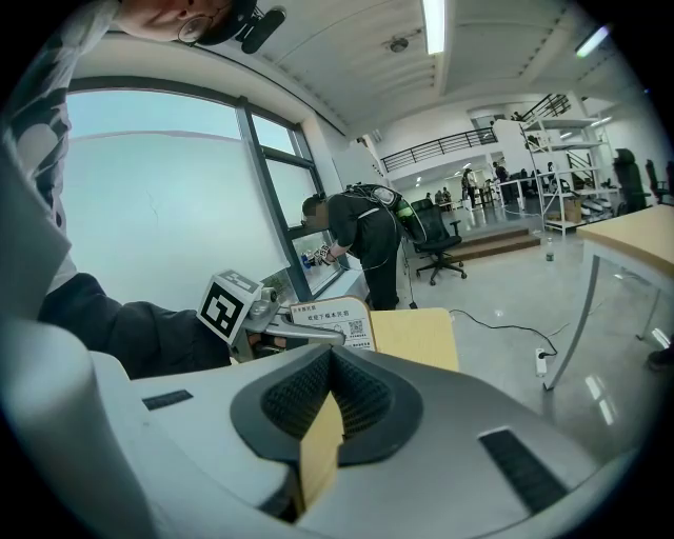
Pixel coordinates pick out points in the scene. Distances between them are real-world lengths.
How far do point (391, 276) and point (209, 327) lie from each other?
1227 mm

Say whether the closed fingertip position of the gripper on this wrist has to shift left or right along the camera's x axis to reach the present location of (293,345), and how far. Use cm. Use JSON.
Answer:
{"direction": "left", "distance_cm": 4.4}

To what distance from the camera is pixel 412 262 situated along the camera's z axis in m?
2.348

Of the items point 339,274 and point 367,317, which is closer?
point 367,317

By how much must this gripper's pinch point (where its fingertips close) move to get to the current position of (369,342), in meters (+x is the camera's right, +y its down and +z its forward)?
(0.057, 0.046, 0.098)

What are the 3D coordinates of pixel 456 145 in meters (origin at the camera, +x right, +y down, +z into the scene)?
(4.865, -4.915, 4.315)

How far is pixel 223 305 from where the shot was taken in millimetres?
173

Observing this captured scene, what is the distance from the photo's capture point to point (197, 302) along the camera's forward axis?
2.406 ft

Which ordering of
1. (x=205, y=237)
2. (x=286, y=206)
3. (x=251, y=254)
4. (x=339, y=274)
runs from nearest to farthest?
(x=205, y=237) < (x=251, y=254) < (x=286, y=206) < (x=339, y=274)

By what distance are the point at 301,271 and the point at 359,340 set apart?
118.4cm

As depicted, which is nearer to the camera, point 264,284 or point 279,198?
point 264,284

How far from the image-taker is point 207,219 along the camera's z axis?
0.835m

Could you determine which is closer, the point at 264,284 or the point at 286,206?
the point at 264,284

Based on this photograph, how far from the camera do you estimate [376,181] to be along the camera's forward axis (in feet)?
5.439

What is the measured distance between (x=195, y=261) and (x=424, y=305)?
183.7cm

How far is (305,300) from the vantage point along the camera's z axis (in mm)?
1356

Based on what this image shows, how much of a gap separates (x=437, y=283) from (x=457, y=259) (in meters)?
0.612

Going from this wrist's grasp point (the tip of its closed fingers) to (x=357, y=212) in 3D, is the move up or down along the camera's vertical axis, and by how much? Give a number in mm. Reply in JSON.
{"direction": "up", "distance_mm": 472}

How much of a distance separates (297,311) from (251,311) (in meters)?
0.066

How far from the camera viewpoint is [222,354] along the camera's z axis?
194 millimetres

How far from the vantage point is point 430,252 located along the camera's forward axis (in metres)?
1.681

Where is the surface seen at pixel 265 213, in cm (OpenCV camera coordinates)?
(-55.8, -48.3, 123.1)

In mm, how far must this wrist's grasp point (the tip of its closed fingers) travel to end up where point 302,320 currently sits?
128

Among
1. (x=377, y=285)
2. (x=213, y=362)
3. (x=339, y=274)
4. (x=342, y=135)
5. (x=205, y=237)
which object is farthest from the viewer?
(x=342, y=135)

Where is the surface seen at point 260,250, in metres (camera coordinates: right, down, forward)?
(-0.553, -0.159, 1.155)

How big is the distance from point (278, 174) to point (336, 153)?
1.024 meters

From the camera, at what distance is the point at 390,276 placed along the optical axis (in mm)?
1226
